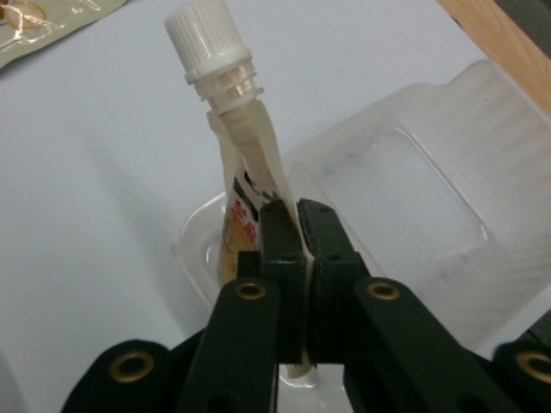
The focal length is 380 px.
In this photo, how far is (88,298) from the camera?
0.25 metres

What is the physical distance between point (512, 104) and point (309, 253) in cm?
23.6

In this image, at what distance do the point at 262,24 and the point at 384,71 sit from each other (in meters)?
0.12

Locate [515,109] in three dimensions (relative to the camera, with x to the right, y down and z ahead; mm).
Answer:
(158, -64, 251)

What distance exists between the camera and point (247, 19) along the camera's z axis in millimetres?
339

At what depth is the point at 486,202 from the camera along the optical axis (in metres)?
0.30

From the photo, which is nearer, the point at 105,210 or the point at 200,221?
the point at 200,221

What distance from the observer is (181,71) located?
12.24 inches

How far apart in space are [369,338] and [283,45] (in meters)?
0.32

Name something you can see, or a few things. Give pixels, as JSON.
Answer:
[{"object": "clear plastic tray", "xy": [500, 155]}, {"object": "white screw cap", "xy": [207, 40]}]

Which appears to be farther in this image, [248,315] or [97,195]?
[97,195]

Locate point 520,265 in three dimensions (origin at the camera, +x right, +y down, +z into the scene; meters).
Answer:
(0.168, 0.041, 0.262)

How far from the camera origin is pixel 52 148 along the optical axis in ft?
0.90

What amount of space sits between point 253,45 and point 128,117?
128 millimetres

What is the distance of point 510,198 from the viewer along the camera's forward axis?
28.7 centimetres

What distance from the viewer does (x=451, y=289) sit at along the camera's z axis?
288mm

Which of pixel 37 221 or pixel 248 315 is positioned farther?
pixel 37 221

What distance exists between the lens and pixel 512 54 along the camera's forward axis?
1.326 ft
